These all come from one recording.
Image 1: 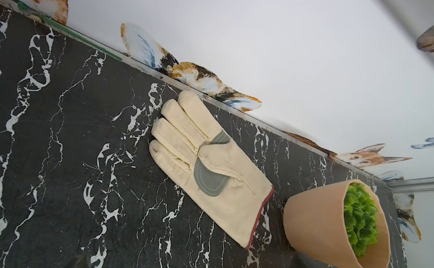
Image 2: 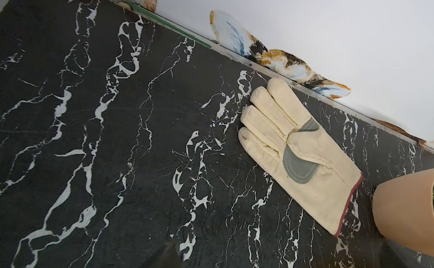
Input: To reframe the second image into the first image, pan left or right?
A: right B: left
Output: A
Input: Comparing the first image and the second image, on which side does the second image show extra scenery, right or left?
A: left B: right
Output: A
